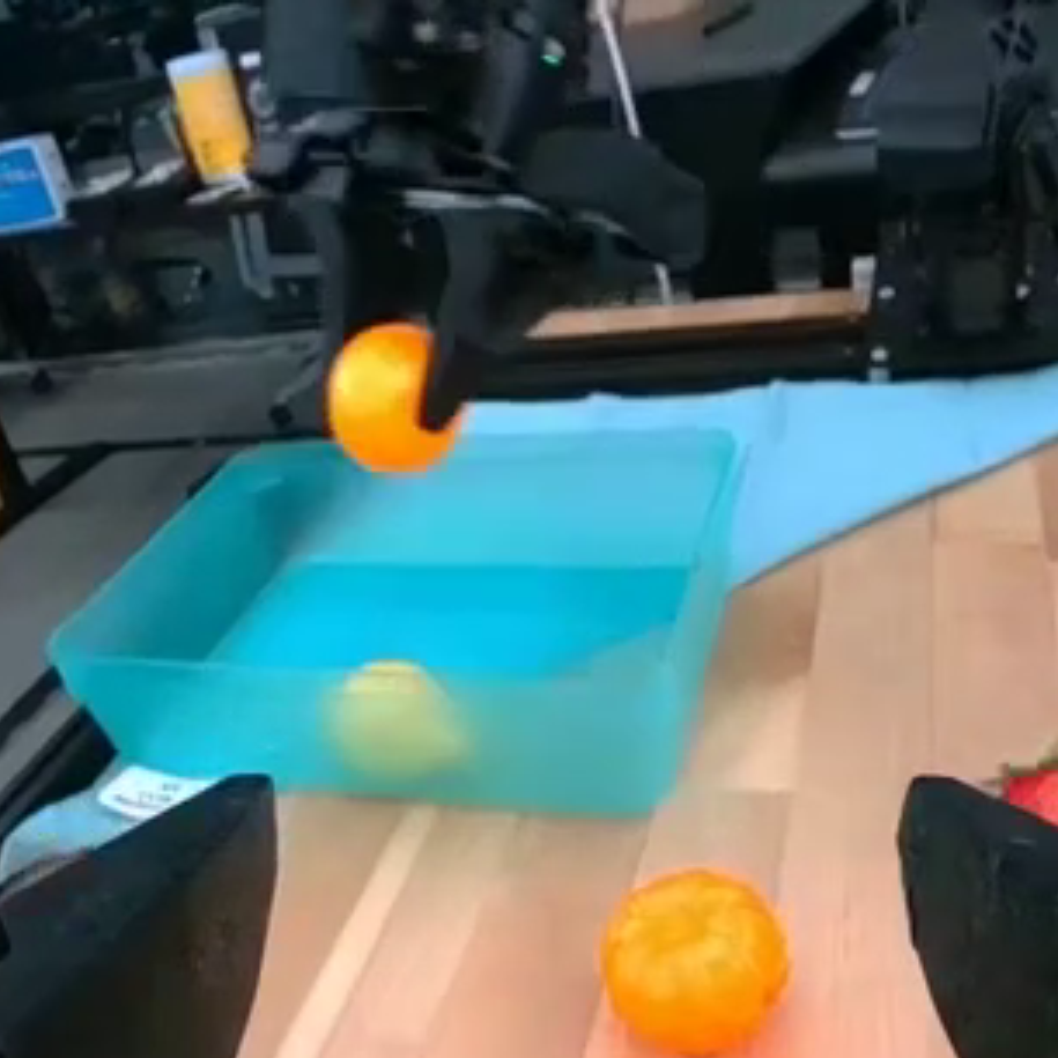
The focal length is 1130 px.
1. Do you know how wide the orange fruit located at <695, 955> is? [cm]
The orange fruit located at <695, 955>: about 4.8 cm.
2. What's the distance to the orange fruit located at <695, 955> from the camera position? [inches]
It's roughly 11.7 in from the lens.
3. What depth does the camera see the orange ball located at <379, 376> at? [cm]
I'd estimate 40.0 cm.
